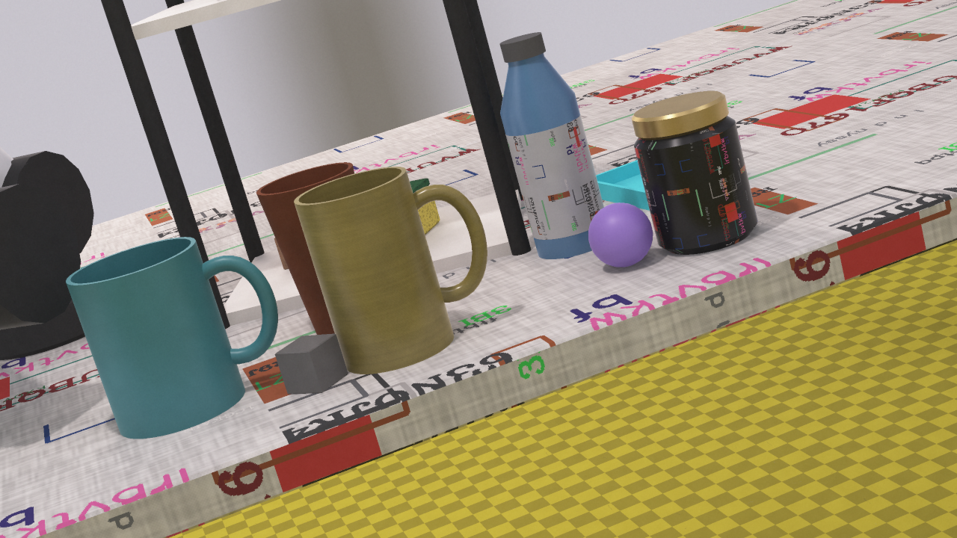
If I'm looking through this camera, how far away is the mug at [384, 267]?
1. 543 mm
2. 882 mm
3. 334 mm
Answer: 2
Range to point [810, 154]?
1. 1130 mm
2. 1682 mm
Answer: 1
How far is the bottle at [548, 150] from where the picture was taken?
1. 1014 mm
2. 526 mm
3. 1954 mm
4. 273 mm
Answer: 1
At what distance from the camera does point [97, 387] appear?
1. 103 mm
2. 482 mm
3. 1040 mm
4. 223 mm
Answer: 3
